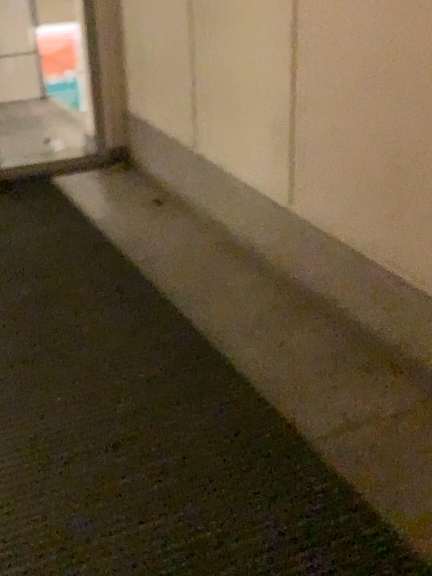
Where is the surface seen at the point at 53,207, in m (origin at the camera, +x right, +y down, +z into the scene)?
(-0.83, -0.41, 4.22)

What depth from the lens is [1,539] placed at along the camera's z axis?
2059 millimetres

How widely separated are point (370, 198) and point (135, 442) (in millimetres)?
1063

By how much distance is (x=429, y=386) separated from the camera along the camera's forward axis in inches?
103

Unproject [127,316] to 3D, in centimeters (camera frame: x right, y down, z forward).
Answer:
(-33, 11, 312)

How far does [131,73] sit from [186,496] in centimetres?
294

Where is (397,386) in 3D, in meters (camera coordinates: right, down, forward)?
(0.56, 0.31, 2.64)

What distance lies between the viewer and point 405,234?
2.56 metres

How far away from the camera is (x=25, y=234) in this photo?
153 inches

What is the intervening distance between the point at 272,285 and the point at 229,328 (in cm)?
38

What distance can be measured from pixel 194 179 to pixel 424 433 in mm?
1977

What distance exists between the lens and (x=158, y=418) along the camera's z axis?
2.53m

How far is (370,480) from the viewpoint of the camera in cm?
222

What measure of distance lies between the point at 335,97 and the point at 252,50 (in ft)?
1.95

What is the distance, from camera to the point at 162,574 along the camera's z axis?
6.37ft

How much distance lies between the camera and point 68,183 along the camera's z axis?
4.53 metres

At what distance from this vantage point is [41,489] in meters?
2.24
